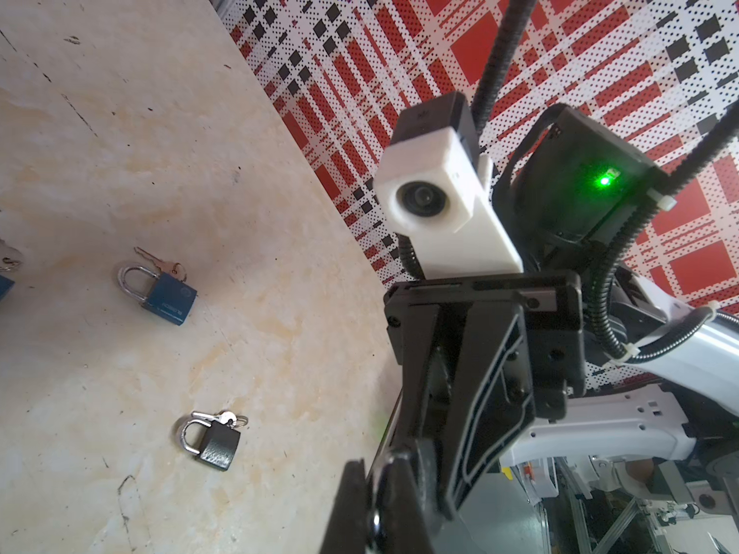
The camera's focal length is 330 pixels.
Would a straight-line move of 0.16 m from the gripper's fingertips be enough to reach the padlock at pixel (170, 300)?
No.
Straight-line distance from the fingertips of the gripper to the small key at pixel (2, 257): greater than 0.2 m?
Yes.
